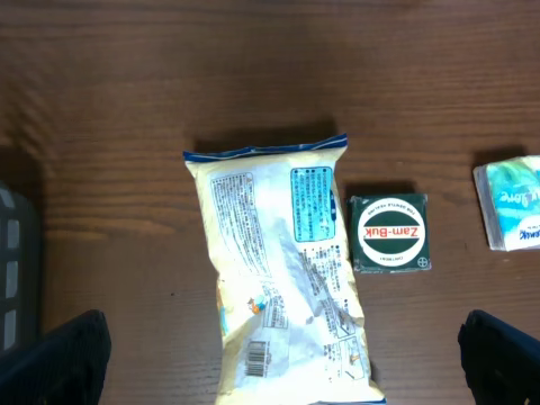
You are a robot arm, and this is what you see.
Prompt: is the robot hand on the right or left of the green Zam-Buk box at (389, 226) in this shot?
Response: Left.

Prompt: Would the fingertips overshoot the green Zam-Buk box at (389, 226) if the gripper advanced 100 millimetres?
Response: No.

